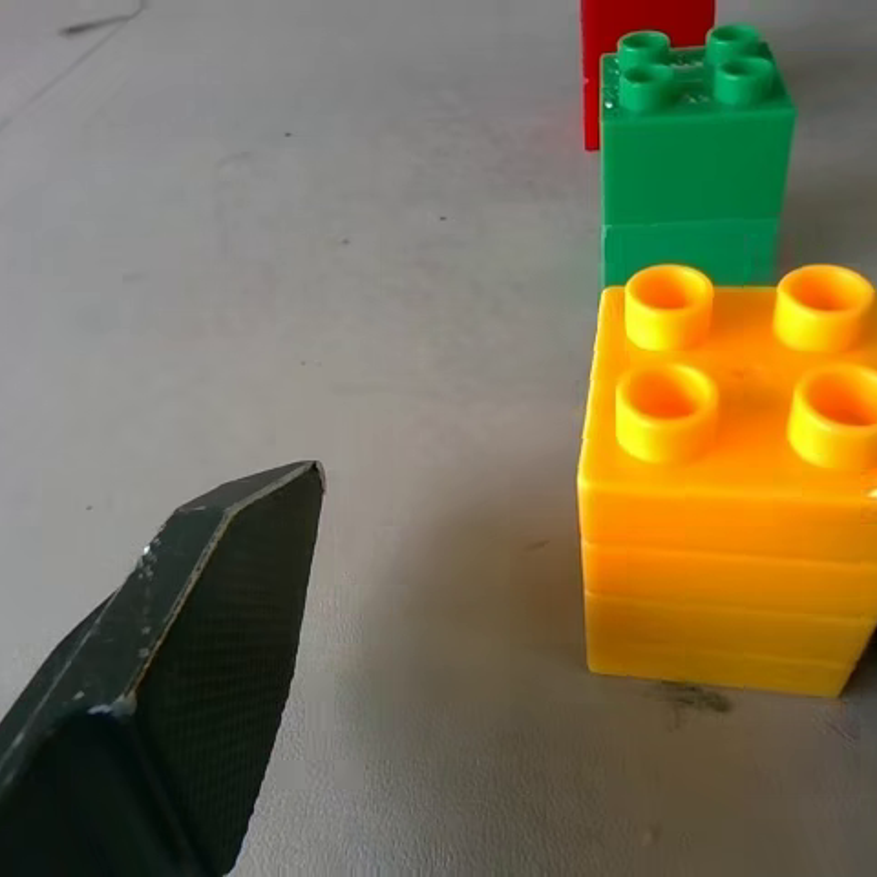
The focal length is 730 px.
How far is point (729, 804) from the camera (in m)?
0.077
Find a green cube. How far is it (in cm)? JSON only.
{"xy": [698, 119], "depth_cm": 11.3}
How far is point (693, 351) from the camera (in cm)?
7.7
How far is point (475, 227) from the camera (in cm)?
16.2
